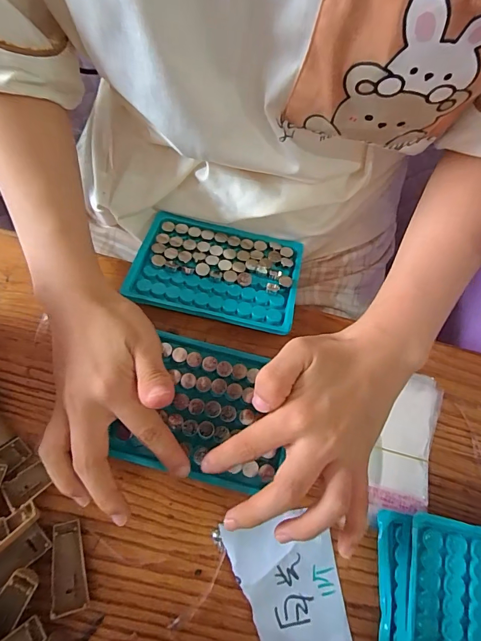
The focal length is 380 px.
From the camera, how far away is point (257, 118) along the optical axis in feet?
0.817

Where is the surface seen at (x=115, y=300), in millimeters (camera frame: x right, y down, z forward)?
(-84, -13, 254)

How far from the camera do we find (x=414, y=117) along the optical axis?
220 mm

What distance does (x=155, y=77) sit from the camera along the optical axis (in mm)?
219

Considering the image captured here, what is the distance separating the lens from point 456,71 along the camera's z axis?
187 mm

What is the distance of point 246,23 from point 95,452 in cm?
25.0

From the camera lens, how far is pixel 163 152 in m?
0.315

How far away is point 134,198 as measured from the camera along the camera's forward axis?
32.8cm

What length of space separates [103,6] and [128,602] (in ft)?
1.120

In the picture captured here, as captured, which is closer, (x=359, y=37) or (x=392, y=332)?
(x=359, y=37)

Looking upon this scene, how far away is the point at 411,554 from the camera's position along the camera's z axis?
0.235 m

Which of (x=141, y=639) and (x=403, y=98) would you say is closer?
(x=403, y=98)

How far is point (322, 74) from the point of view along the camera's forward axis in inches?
8.01

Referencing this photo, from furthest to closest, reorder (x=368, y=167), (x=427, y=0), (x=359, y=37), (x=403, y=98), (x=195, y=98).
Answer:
(x=368, y=167) > (x=195, y=98) > (x=403, y=98) > (x=359, y=37) > (x=427, y=0)

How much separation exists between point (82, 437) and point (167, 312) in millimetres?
113

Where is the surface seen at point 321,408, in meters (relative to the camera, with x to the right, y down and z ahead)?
(0.047, 0.051, 0.222)

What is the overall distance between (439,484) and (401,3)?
28.2cm

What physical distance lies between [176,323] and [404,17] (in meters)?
0.227

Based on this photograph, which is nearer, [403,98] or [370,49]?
[370,49]

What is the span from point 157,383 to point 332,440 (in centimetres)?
10.7

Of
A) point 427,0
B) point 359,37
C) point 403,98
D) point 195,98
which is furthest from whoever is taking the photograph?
point 195,98

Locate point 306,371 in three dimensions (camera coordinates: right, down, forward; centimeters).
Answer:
(3.9, 3.0, 22.6)

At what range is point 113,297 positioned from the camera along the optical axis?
0.255 m
